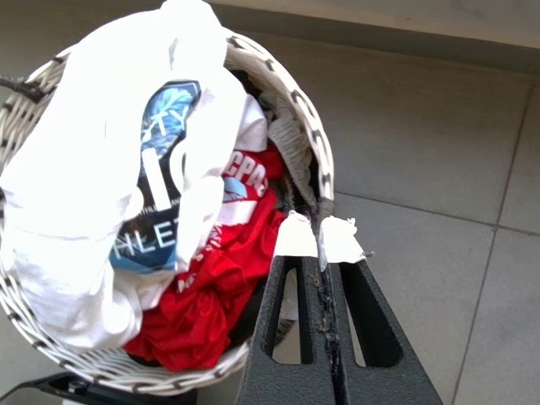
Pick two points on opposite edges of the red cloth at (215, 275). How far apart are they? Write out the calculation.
Actual size ≈ 22.6 cm
Endpoints: (164, 366), (281, 159)
Apparent size = √((281 − 164)² + (366 − 159)²) = 238 px
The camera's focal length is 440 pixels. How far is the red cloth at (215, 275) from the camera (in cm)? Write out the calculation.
Depth = focal length × actual size / apparent size = 440 × 22.6 / 238 = 41.8 cm
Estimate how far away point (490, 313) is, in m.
0.658
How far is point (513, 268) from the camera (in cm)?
65.3
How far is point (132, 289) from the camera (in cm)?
35.1
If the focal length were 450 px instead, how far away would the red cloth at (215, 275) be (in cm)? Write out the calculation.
Depth = focal length × actual size / apparent size = 450 × 22.6 / 238 = 42.7 cm
